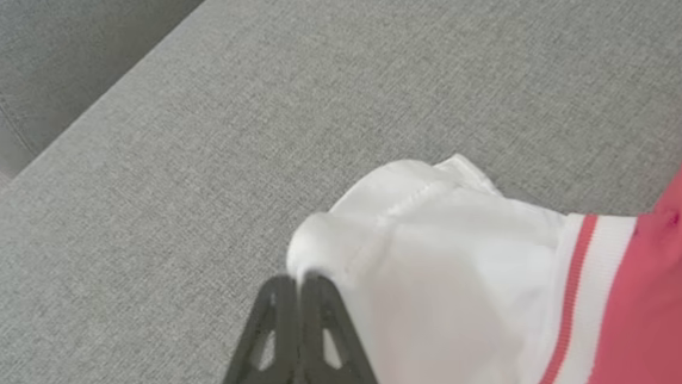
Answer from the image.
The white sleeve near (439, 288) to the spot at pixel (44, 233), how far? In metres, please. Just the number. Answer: 0.154
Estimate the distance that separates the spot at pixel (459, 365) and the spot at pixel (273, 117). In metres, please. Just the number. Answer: 0.116
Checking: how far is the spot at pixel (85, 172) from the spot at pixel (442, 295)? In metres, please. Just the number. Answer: 0.154
